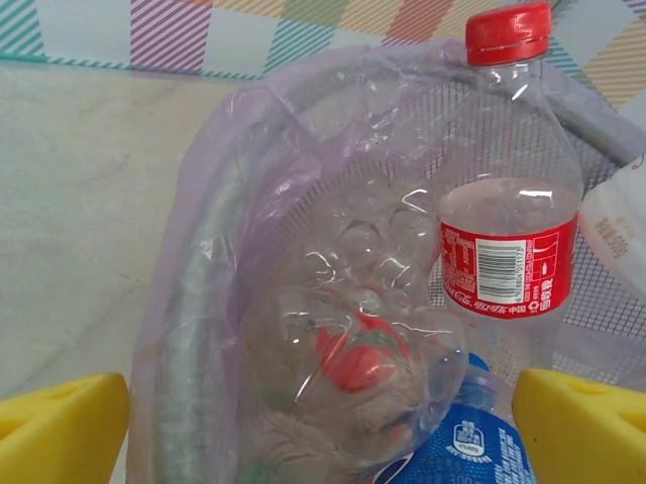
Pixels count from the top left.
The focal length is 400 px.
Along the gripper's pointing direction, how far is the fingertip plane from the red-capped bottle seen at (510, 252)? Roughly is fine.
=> 0.09 metres
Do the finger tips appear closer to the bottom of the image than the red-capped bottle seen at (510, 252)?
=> yes
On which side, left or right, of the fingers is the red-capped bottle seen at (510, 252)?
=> right
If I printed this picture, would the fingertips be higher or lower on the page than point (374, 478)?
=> higher
